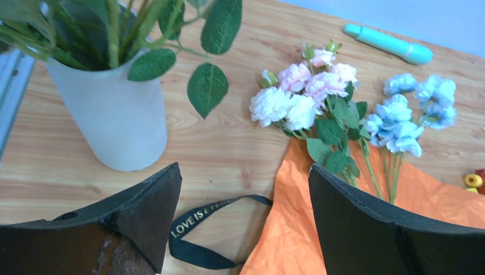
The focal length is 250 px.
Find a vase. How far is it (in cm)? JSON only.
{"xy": [115, 106], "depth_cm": 19.6}
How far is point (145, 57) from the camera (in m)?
0.151
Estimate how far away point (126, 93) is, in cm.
19.0
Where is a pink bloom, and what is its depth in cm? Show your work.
Position in the image: (293, 77)
Opposite edges: (287, 68), (301, 88)
Size in pixels = sqrt((301 - 287)**2 + (88 - 68)**2) = 24 px
Physical size ~ 4.5 cm
Depth = focal length * physical size / size in pixels = 250 * 4.5 / 24 = 46.9 cm
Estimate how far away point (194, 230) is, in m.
0.344
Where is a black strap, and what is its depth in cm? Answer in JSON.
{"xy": [187, 252], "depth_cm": 32.7}
